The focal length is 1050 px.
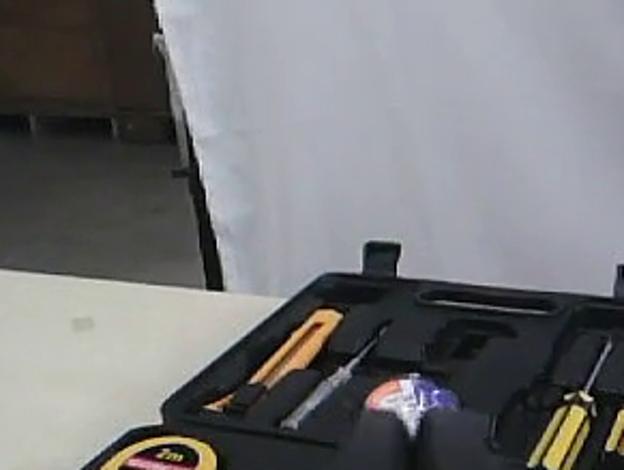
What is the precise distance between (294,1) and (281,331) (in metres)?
0.67

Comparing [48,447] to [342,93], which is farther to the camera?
[342,93]

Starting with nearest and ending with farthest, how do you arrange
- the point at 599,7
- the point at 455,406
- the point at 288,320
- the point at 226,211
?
the point at 455,406 < the point at 288,320 < the point at 599,7 < the point at 226,211

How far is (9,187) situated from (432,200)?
10.531 feet

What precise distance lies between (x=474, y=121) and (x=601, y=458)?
695 mm

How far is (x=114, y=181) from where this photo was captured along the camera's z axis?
4.09m

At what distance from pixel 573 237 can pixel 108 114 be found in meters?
3.85

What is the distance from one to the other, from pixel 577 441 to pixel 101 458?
0.25m

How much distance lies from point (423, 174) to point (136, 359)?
1.922ft

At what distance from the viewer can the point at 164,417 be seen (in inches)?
24.14

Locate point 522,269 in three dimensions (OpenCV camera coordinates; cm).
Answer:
(24.2, 4.0, 120.4)

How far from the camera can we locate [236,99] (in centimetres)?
136.5

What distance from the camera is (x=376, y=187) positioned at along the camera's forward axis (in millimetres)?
1283

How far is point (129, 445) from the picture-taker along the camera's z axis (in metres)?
0.58

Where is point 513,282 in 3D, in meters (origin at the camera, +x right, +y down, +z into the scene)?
(0.234, 0.055, 1.216)

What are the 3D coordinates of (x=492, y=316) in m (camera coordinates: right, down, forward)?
(0.119, 0.054, 0.694)

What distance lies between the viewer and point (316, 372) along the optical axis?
641 millimetres

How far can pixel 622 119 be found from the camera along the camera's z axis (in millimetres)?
1075

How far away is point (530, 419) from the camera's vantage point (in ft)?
1.87

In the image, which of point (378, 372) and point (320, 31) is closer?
point (378, 372)

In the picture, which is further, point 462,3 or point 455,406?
point 462,3

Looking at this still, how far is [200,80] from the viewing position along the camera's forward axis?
1393 mm

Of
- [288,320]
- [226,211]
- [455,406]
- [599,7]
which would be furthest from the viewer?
[226,211]
